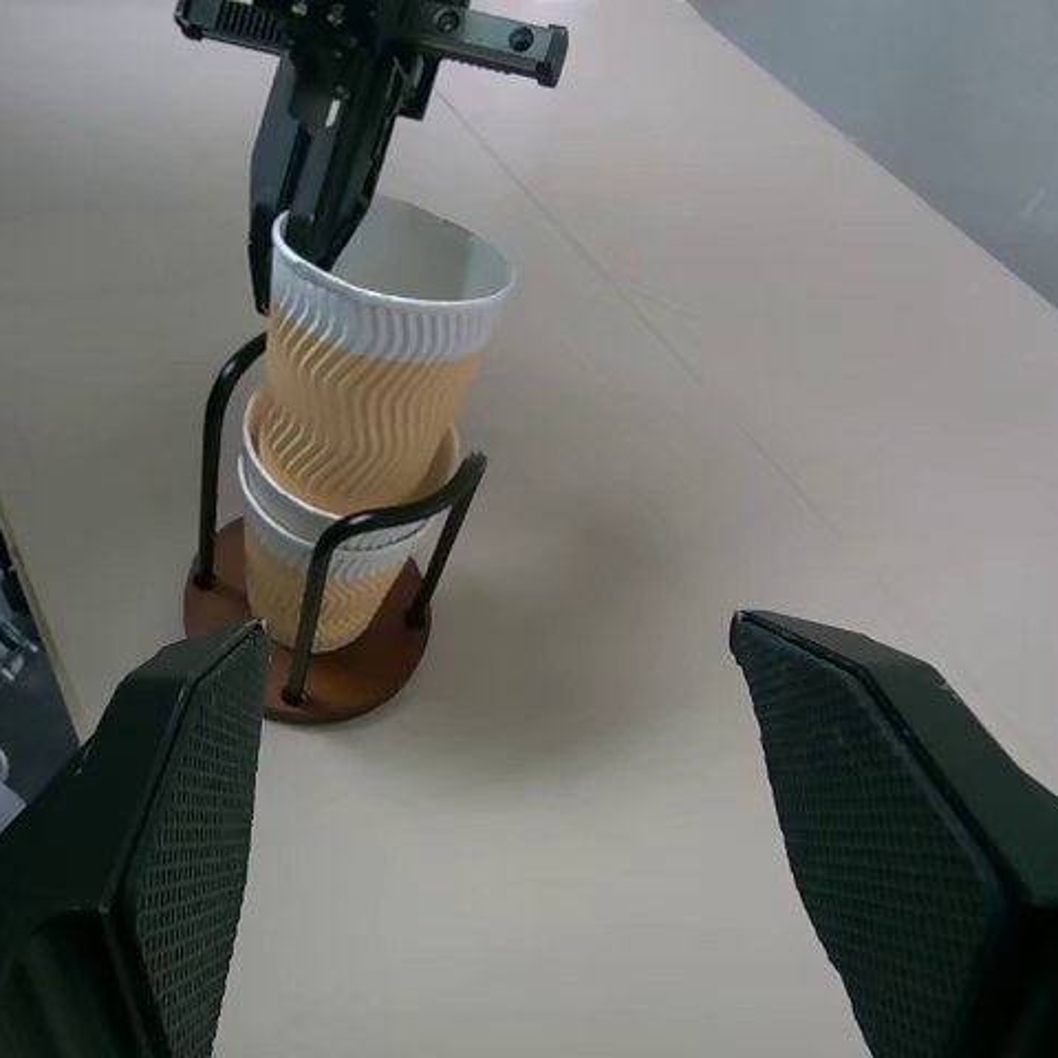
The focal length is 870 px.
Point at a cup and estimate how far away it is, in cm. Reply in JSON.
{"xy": [378, 340], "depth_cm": 22.2}
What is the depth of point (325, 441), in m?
0.25
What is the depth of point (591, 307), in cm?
54.5
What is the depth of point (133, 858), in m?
0.06
